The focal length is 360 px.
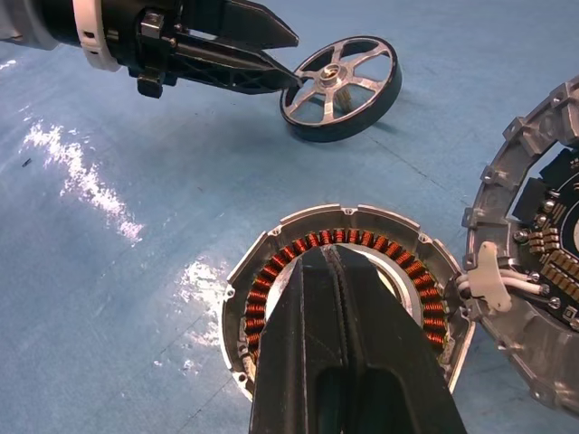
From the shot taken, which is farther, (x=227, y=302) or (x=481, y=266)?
(x=227, y=302)

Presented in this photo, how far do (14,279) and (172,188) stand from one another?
0.116 meters

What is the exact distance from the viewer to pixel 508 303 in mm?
116

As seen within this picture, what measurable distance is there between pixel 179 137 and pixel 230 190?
83 mm

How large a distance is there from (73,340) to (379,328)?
19.0 cm

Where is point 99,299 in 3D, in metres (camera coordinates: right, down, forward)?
(-0.108, 0.048, 0.207)

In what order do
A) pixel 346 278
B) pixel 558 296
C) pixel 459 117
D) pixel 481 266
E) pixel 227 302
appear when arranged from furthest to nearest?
pixel 459 117, pixel 227 302, pixel 481 266, pixel 558 296, pixel 346 278

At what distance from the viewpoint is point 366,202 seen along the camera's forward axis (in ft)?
0.712

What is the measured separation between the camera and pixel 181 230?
228mm

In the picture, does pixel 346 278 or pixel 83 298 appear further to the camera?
pixel 83 298

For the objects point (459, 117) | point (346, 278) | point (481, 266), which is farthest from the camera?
point (459, 117)

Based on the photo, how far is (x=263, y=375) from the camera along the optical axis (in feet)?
0.206

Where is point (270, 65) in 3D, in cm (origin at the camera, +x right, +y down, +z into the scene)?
(-0.8, -9.1, 21.3)

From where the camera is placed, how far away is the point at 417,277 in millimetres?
151

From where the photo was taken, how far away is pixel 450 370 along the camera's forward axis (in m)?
0.124

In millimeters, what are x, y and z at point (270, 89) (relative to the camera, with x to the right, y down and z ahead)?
(-9, -81, 227)

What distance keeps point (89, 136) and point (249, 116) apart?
0.149 metres

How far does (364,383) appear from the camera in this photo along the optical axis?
61 mm

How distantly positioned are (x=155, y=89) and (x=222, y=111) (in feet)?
0.288

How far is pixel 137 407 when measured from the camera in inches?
6.48

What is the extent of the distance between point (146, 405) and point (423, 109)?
25.7cm

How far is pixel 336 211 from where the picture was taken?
0.168 m
